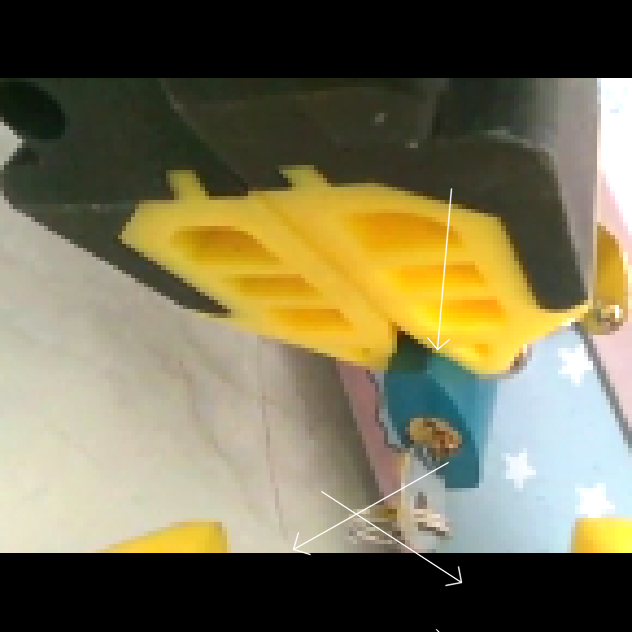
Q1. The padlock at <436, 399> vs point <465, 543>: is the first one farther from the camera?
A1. No.

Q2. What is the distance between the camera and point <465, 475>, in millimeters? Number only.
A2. 121

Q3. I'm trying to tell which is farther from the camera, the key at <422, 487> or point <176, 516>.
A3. point <176, 516>

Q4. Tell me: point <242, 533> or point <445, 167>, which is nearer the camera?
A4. point <445, 167>

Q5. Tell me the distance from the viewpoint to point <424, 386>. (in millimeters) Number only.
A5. 109

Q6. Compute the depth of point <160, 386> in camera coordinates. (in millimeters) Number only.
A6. 175

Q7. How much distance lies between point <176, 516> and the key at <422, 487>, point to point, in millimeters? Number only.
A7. 63

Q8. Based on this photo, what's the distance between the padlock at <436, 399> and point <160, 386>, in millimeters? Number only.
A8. 81

